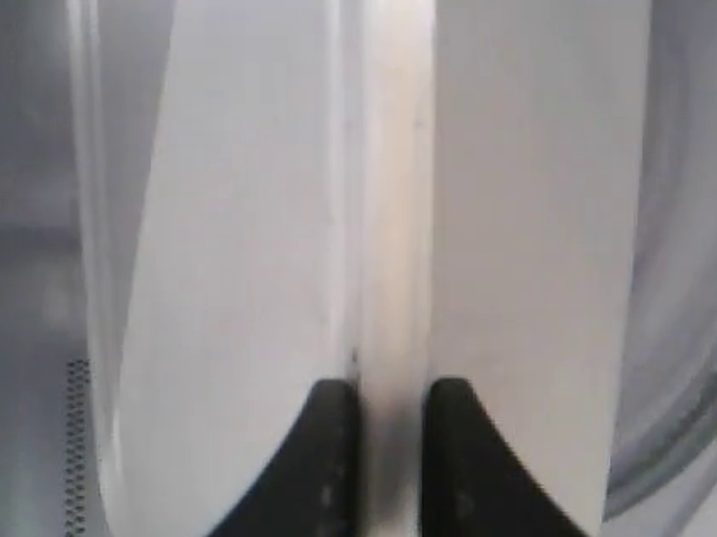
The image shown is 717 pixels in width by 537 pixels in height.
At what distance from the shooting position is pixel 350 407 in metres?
0.108

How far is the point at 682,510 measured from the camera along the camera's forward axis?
0.648 feet

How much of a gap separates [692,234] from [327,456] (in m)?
0.128

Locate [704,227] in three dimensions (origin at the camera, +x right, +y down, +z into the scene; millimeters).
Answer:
(78, -9, 187)

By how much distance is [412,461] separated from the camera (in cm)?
11.2

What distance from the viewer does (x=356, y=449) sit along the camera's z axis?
11.3 centimetres

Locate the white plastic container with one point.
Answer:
(217,185)

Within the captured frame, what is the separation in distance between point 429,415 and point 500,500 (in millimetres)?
22

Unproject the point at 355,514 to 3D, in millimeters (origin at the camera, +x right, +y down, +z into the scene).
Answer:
(0, 32, 113)

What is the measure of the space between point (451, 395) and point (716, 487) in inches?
4.22

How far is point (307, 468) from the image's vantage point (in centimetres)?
9.2

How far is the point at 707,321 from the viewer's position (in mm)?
188

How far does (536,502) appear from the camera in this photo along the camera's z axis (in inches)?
3.37

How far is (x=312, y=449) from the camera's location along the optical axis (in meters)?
0.096
